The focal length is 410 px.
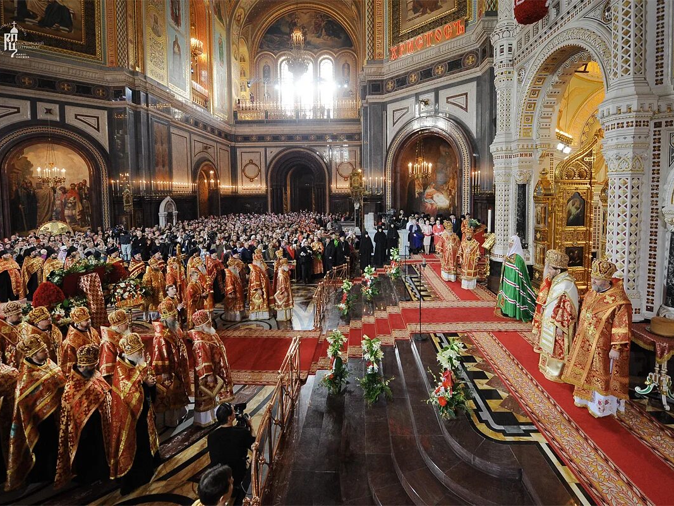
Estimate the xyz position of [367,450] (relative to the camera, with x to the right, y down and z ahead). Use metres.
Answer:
(0.33, 2.13, 4.37)

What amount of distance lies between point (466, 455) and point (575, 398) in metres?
1.74

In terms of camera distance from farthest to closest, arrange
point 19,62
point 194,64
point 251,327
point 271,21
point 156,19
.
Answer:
1. point 271,21
2. point 194,64
3. point 156,19
4. point 19,62
5. point 251,327

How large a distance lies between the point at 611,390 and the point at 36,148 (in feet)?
72.7

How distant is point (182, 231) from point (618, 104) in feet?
56.1

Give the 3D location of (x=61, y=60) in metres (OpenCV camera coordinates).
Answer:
(-11.93, -8.35, 18.00)

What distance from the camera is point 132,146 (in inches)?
767

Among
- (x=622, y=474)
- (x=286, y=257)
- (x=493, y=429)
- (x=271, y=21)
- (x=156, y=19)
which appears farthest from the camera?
(x=271, y=21)

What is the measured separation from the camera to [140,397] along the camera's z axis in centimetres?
411

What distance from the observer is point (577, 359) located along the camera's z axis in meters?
4.66

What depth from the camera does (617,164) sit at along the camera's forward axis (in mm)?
5676

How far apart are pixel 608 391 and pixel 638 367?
5.12 ft

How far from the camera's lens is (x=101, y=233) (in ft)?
57.8

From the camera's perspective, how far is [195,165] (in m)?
26.0

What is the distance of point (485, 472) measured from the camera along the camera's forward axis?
12.3 feet

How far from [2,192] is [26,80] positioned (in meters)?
4.75

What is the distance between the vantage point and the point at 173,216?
71.6ft

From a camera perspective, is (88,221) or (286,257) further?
(88,221)

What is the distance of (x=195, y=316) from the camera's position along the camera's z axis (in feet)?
17.1

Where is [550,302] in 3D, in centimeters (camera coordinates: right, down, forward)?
(282, 65, 526)

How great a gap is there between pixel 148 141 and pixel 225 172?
10.8 m

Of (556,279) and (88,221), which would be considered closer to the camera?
(556,279)
